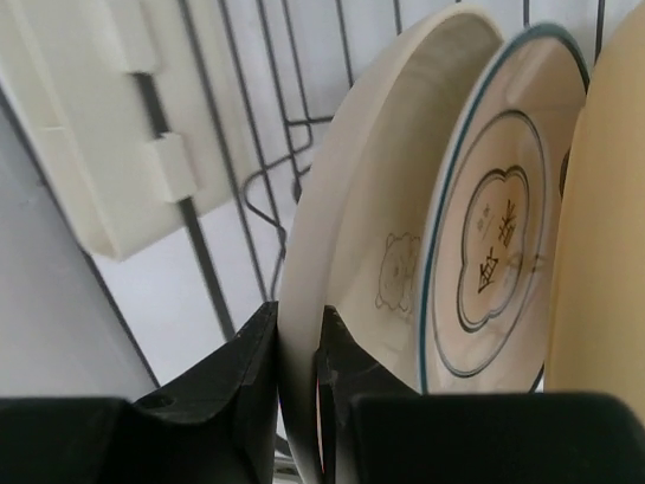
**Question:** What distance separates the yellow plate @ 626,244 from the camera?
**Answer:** Relative to the camera, the yellow plate @ 626,244 sits at a depth of 0.100 m.

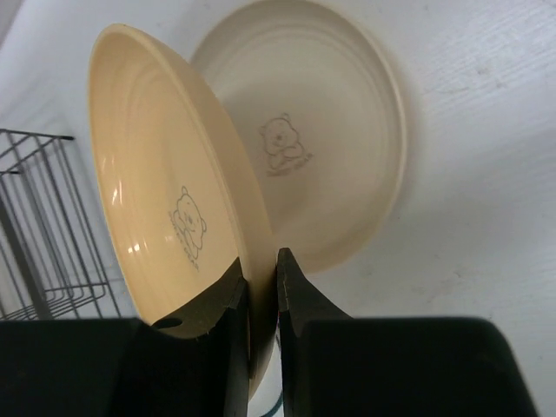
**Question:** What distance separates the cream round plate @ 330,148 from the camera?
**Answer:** Relative to the camera, the cream round plate @ 330,148 sits at a depth of 0.257 m.

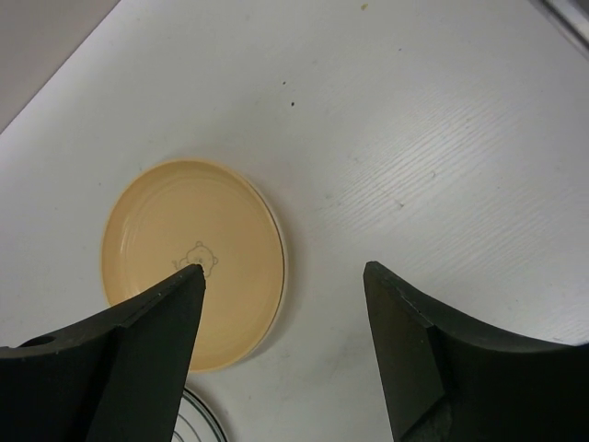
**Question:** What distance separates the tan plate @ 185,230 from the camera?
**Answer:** Relative to the camera, the tan plate @ 185,230 sits at a depth of 0.375 m.

